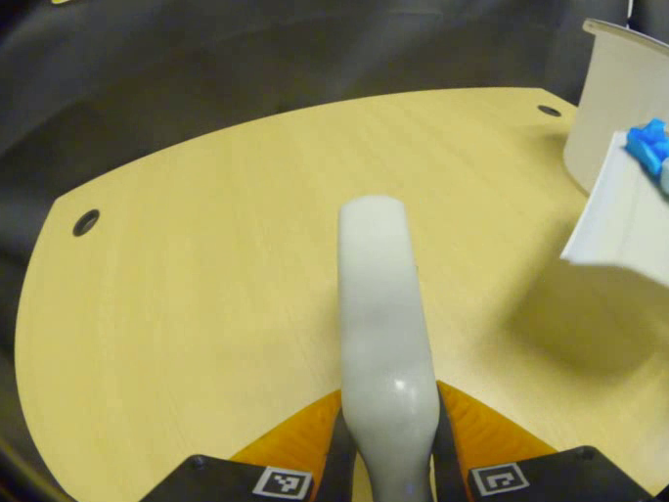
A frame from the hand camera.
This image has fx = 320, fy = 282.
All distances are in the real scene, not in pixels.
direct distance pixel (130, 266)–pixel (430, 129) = 20.5 inches
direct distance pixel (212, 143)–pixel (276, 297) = 15.7 inches
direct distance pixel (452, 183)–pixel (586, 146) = 8.9 inches
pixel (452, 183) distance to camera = 15.3 inches
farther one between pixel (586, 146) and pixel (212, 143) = pixel (212, 143)
